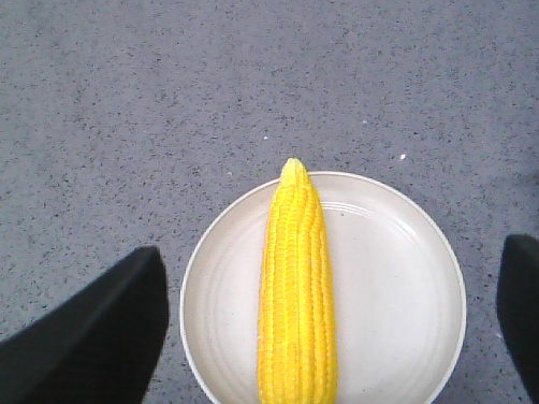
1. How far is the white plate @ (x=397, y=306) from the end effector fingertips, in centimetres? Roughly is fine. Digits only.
28
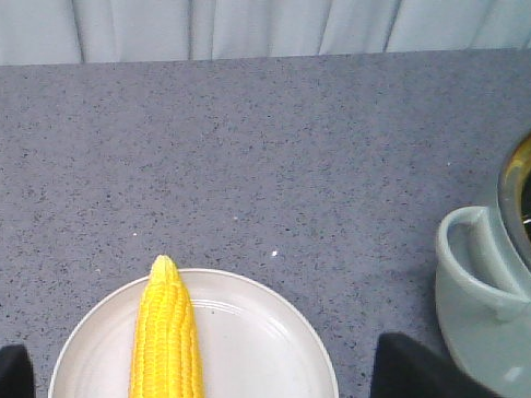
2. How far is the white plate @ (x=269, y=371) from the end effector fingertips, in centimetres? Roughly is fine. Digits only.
29
